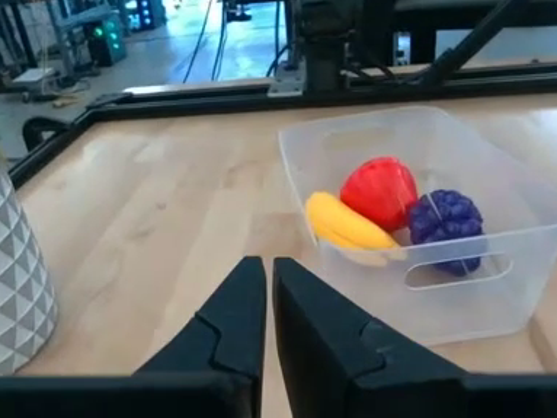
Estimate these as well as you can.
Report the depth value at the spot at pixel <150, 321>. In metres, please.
0.338 m.
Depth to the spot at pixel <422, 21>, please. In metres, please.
0.979 m.
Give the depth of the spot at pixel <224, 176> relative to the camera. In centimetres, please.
52.6 cm.
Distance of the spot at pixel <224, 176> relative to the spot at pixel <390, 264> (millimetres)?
302 mm.
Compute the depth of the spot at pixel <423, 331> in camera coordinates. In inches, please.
11.6 in.
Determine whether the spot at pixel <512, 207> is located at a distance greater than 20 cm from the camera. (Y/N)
Y.
